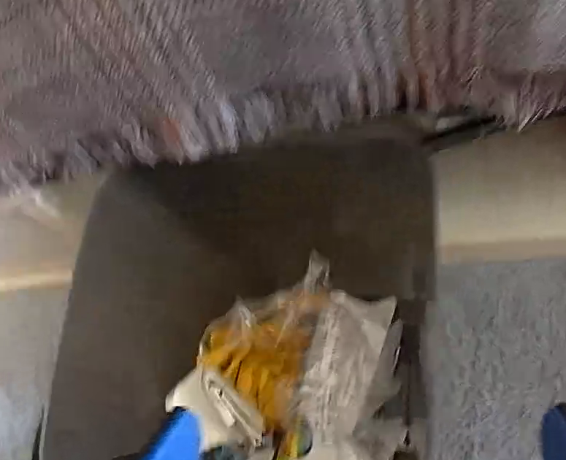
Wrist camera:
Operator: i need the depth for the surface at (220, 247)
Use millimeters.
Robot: 323 millimeters
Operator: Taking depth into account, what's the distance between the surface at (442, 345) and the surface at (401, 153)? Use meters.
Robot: 0.229 meters
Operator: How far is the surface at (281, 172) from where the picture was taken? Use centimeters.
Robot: 23.9 centimeters
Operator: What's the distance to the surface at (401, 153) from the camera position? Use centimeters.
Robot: 20.9 centimeters
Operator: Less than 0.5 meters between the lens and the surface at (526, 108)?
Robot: yes
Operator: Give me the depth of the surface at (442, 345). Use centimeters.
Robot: 37.0 centimeters
